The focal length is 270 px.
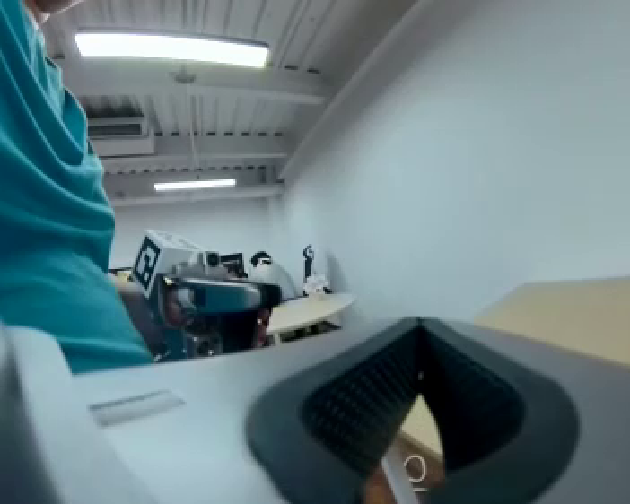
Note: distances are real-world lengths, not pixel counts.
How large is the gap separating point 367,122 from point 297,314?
1.60 metres

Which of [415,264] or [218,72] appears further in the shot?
[218,72]

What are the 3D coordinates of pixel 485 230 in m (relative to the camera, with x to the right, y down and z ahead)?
(0.881, -0.088, 1.233)

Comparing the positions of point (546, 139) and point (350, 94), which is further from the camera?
point (350, 94)

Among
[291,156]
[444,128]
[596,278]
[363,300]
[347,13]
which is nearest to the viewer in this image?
[596,278]

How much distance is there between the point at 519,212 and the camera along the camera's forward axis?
1.01 m

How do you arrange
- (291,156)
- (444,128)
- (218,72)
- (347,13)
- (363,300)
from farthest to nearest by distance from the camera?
(291,156) > (363,300) > (218,72) > (347,13) > (444,128)

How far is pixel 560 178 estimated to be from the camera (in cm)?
77.4

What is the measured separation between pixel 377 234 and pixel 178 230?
4048 mm

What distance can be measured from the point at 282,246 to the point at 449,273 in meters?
4.03

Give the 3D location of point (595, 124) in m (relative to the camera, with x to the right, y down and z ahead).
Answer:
(1.020, -0.454, 0.572)

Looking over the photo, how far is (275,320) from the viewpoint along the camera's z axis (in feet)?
6.18

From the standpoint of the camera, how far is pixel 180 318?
32.0 centimetres

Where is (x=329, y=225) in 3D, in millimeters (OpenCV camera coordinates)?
(160, -312, 3255)

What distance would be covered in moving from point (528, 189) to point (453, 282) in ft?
2.58

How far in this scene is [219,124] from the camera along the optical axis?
3537 mm

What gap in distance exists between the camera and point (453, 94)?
1.21 metres

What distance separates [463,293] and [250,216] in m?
4.57

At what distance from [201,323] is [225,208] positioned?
207.10 inches

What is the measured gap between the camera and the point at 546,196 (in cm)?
85.9

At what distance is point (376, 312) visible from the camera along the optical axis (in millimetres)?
2614

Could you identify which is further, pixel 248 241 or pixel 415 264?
pixel 248 241

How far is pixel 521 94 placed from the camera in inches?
32.79
